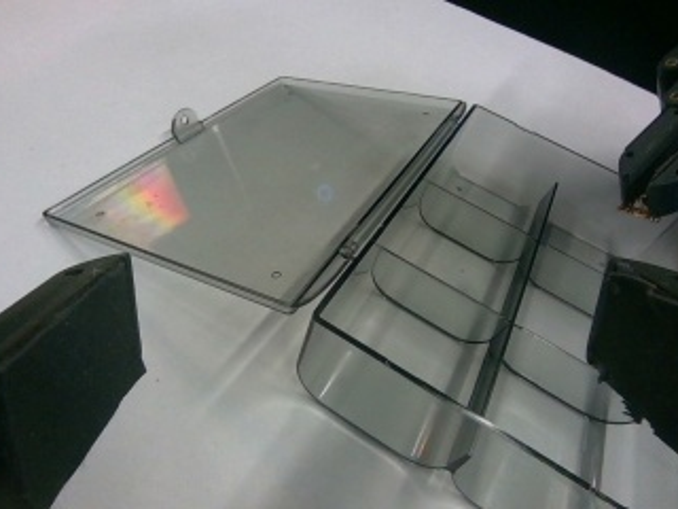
Input: From the camera's point of view, is pixel x=590, y=73 more than 0.7 m away?
[a] Yes
[b] No
Output: b
Input: From the camera's point of view, is pixel x=452, y=177 more than 0.1 m away?
[a] No
[b] Yes
Output: b
Input: From the camera's point of view, is pixel x=121, y=107 more than 0.11 m away?
[a] No
[b] Yes
Output: b
Input: From the camera's point of view, is pixel x=170, y=166 more than 0.4 m away?
[a] No
[b] Yes
Output: a
Input: From the camera's point of view, is pixel x=225, y=325 more than 0.1 m away?
[a] No
[b] Yes
Output: b
Input: From the camera's point of view, is pixel x=643, y=448 more than 0.08 m away?
[a] No
[b] Yes
Output: b
